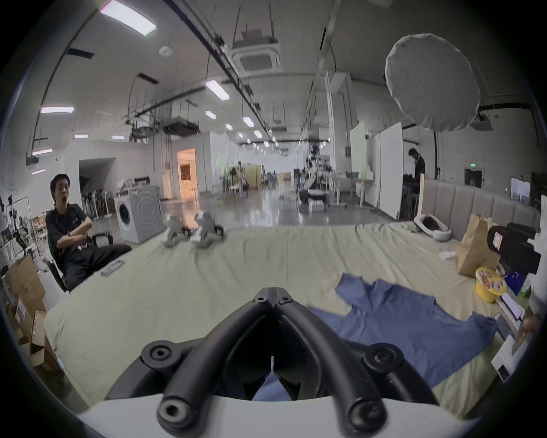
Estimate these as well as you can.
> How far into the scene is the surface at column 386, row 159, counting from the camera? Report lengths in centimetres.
261.0
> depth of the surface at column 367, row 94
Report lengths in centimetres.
463.8
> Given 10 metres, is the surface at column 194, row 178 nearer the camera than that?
Yep.
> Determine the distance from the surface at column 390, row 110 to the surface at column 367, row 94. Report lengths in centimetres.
123.4
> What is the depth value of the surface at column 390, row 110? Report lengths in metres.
4.665
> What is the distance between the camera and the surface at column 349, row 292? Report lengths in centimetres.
41.5
